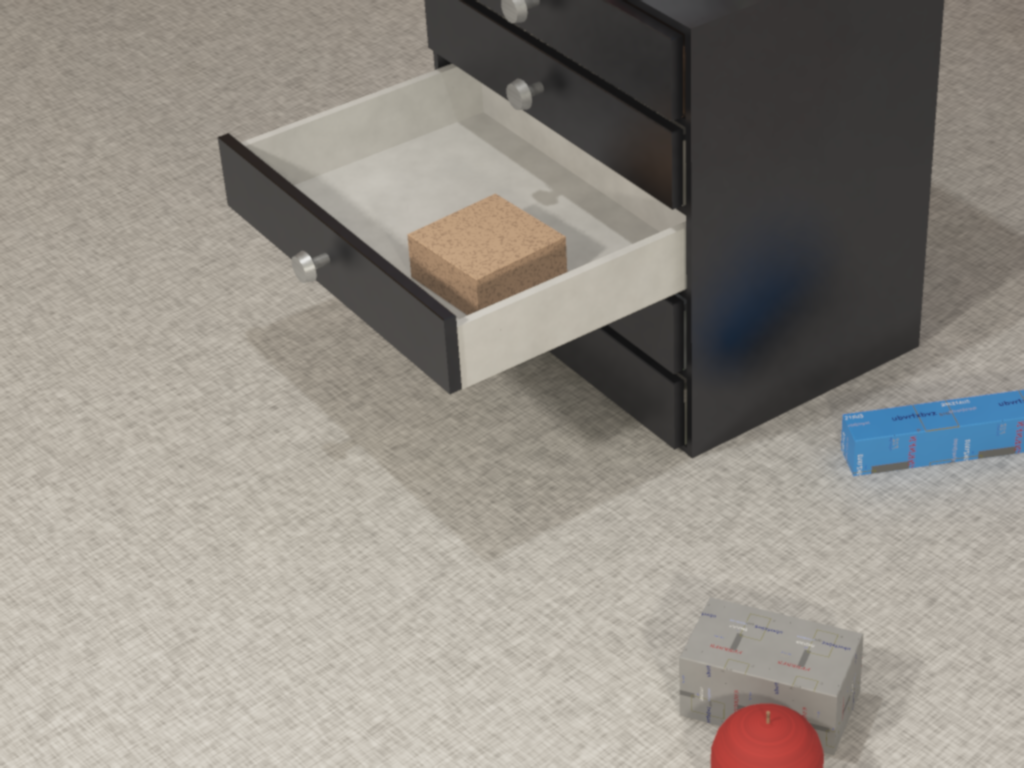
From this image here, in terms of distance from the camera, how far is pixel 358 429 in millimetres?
2025

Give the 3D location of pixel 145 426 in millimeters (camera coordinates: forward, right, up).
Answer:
(2046, -343, -40)

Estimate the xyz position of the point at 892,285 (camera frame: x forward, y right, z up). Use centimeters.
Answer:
(201.5, 35.0, 9.1)

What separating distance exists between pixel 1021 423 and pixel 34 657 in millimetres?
872

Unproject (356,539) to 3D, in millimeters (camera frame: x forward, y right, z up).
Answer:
(1899, -135, -135)

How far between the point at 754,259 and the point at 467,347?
0.289 m

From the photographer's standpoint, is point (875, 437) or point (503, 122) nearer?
point (875, 437)

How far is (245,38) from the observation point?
2667mm

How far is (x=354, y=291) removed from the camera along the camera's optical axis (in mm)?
1845

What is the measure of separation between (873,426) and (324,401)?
1.686ft

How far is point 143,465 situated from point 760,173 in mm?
621

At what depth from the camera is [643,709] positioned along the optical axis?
1.716m

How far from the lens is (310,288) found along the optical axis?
87.33 inches

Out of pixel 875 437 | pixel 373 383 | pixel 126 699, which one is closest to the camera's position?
pixel 126 699

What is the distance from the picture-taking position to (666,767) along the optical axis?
65.57 inches

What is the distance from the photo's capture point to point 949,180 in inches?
91.40

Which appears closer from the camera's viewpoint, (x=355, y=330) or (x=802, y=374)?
(x=802, y=374)

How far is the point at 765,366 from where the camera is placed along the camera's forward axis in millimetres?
1963

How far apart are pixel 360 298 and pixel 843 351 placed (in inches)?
18.53

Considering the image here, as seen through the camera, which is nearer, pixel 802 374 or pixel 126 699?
pixel 126 699

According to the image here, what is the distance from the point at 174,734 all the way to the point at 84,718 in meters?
0.078

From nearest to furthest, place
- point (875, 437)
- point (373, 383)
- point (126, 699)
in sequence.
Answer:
point (126, 699)
point (875, 437)
point (373, 383)

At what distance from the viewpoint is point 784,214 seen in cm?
188.0
